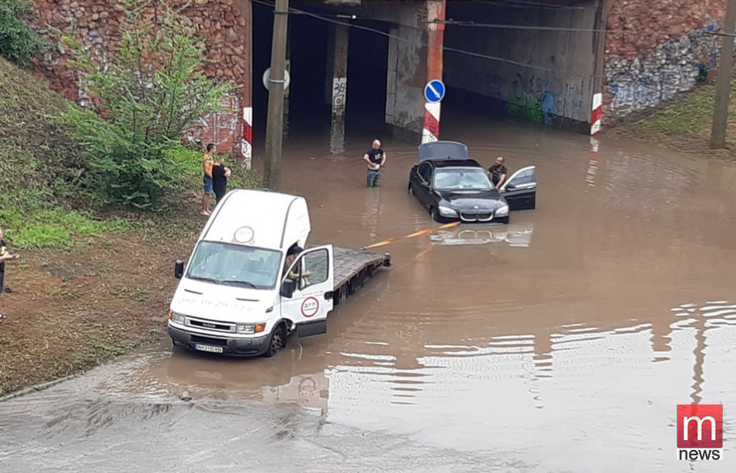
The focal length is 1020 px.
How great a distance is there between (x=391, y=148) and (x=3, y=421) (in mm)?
20378

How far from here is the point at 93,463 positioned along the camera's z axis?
36.2ft

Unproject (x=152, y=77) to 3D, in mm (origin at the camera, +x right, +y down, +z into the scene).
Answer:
(-4335, -3197, 20511)

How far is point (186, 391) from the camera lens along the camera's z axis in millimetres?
13161

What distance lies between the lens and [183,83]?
20527mm

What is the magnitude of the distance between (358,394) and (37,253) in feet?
23.1

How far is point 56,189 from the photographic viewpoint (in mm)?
20071

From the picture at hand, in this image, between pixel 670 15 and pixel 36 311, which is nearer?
pixel 36 311

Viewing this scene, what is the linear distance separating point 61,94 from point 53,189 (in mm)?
5532

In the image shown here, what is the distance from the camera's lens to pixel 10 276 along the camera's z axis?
1612 cm

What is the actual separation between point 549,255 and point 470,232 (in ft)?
7.63

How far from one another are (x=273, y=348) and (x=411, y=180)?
37.4ft

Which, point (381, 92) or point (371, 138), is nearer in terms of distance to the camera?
point (371, 138)

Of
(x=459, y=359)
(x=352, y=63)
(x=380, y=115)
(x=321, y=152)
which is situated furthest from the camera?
(x=352, y=63)

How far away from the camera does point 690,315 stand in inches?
656

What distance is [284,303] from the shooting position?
1457cm

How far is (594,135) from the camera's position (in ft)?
109

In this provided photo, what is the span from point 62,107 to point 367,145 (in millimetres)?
10745

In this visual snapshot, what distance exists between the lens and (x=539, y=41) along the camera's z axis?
3588 cm

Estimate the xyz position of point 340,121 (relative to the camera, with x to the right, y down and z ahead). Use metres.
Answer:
(-0.96, -4.00, 35.47)

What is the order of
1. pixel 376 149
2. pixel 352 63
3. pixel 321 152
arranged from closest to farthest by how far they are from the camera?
pixel 376 149 → pixel 321 152 → pixel 352 63

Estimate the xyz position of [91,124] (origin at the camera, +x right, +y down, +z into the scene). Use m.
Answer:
(-5.40, -2.19, 19.92)

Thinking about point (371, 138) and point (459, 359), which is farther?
point (371, 138)
